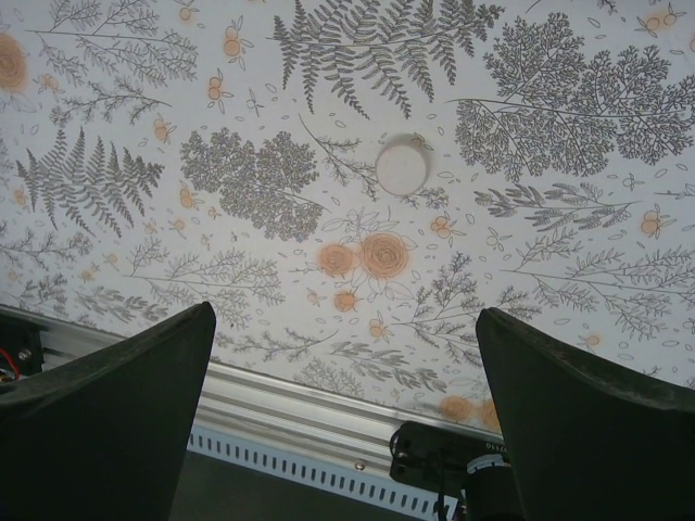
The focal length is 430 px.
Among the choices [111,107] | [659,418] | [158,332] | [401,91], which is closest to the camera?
[659,418]

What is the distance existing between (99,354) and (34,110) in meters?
0.389

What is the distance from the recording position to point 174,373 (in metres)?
0.116

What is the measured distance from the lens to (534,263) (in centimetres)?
32.7

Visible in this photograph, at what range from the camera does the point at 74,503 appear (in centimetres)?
7.6

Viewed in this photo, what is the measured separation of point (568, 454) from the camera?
0.287 feet

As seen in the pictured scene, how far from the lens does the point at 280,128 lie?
0.334 m

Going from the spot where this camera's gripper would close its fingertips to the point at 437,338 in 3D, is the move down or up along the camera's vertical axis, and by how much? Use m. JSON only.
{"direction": "down", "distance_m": 0.049}

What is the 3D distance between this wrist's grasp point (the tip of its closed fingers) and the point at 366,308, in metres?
0.226

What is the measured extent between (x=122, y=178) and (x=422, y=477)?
401mm

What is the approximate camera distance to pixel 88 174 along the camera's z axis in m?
0.388

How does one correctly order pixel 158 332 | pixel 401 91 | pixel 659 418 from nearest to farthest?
pixel 659 418 → pixel 158 332 → pixel 401 91

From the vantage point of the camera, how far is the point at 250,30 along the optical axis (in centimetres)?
31.3

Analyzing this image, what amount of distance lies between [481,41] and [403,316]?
0.710ft

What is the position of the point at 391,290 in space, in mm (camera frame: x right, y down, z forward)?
(35, 27, 362)

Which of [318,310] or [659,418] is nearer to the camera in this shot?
[659,418]

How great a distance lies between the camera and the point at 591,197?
11.88 inches

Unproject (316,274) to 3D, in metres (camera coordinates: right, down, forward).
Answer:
(-0.029, 0.013, 0.372)

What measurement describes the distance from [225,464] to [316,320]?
0.231 meters

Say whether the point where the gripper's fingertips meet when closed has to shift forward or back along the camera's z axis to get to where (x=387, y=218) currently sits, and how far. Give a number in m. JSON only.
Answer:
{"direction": "forward", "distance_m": 0.192}

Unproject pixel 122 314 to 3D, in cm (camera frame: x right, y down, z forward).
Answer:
(-23.5, 5.7, 43.9)

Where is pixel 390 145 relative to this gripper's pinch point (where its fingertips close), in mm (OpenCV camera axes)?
(32, -104, 171)

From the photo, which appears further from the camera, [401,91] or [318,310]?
[318,310]

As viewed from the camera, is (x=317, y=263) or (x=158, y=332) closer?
(x=158, y=332)

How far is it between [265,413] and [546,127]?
36.9cm

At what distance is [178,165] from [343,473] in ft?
1.141

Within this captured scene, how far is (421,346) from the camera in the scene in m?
0.374
